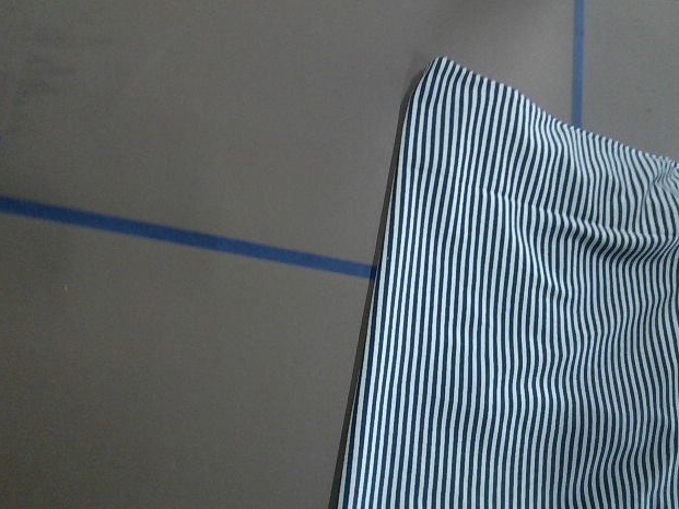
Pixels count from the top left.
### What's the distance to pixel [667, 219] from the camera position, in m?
0.392 meters

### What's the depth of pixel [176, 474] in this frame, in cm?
28.3 centimeters

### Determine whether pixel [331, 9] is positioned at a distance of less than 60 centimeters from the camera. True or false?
true

